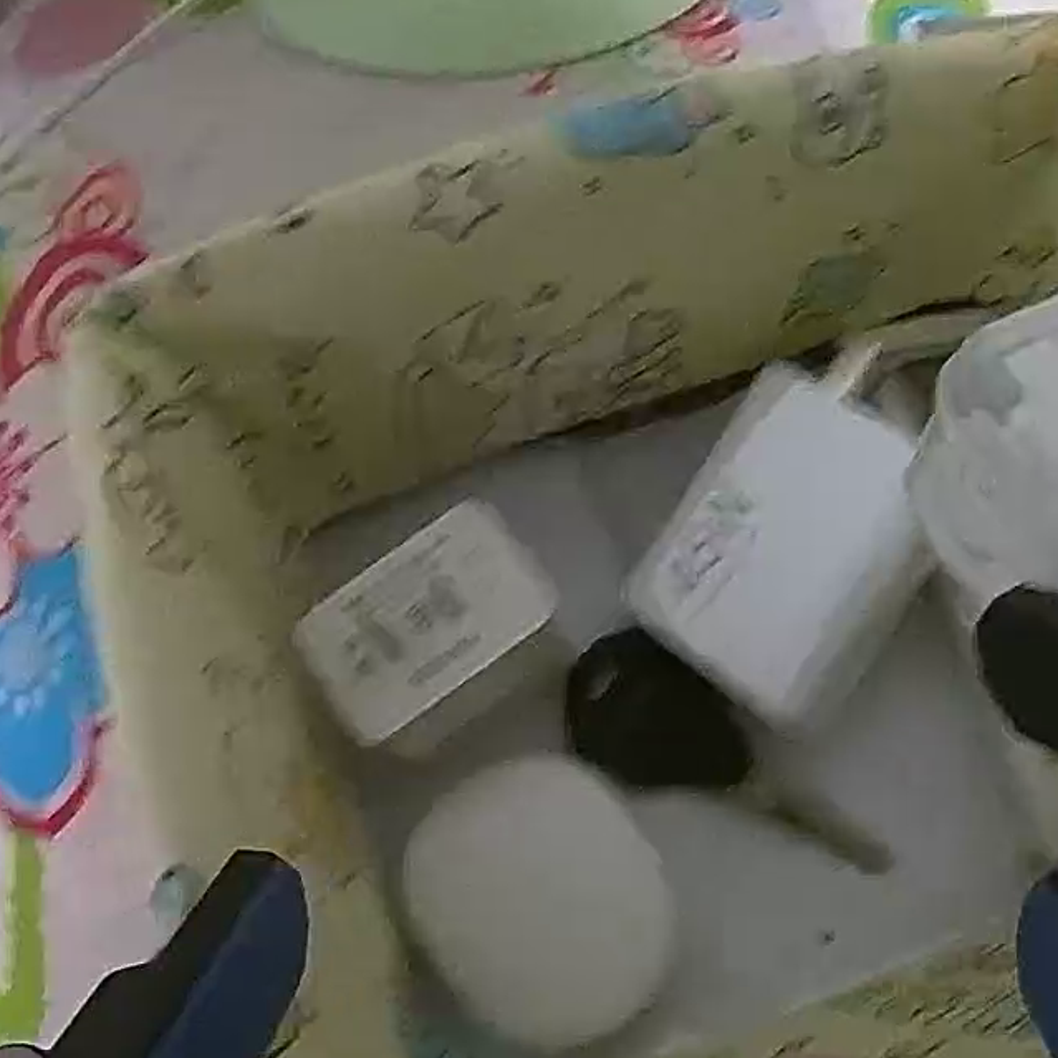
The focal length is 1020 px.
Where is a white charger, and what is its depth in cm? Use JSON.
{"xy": [787, 565], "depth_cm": 18.3}
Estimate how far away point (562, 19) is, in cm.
27.2
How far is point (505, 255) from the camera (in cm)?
15.5
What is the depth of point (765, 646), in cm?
18.2
